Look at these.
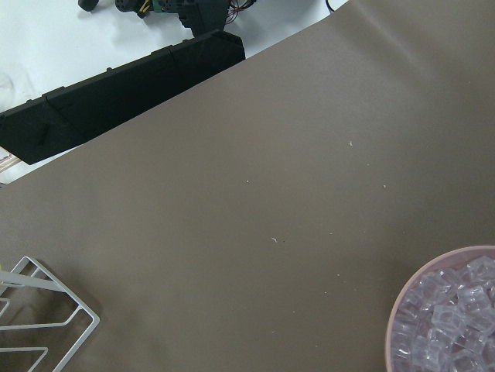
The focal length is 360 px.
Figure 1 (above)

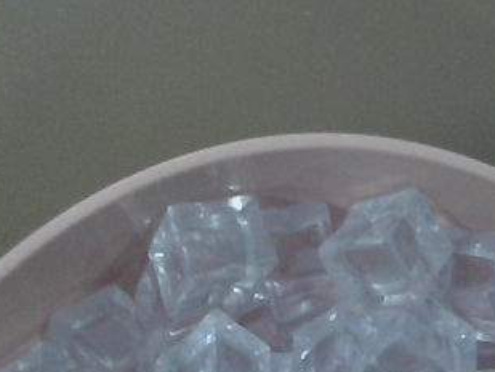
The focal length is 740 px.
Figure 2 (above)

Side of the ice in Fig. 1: right.
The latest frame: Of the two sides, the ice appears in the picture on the right.
